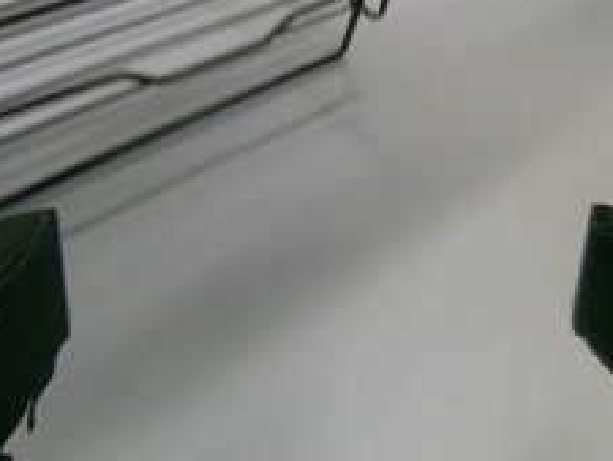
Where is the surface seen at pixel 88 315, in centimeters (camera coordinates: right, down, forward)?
(-7.6, 2.9, 20.1)

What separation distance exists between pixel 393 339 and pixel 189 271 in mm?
78

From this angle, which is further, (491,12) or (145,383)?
(491,12)

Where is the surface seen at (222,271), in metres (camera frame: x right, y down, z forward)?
(-0.032, 0.015, 0.221)

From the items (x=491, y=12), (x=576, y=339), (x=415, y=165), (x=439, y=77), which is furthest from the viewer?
(x=491, y=12)

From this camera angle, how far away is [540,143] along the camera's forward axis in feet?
0.968

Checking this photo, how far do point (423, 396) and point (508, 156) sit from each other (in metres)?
0.132

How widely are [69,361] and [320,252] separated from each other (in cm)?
10.0

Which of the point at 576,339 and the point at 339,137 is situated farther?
the point at 339,137

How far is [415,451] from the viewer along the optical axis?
7.70 inches

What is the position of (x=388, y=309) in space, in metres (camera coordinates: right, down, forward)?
(0.030, 0.029, 0.225)

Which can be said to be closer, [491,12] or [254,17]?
[254,17]

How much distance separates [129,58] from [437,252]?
0.563ft

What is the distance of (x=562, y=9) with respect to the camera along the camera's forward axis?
0.374 m

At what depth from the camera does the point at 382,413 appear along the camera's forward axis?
0.658 feet

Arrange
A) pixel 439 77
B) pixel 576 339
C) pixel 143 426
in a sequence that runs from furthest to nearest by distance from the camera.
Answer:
1. pixel 439 77
2. pixel 576 339
3. pixel 143 426

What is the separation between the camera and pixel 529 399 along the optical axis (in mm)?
214

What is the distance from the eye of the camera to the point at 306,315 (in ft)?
0.710

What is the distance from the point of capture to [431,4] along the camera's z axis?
35.3cm

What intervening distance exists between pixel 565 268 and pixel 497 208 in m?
0.036

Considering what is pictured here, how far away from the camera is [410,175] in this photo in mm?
267

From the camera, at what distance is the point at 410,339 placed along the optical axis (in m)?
0.219

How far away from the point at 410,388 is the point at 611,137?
0.604 feet
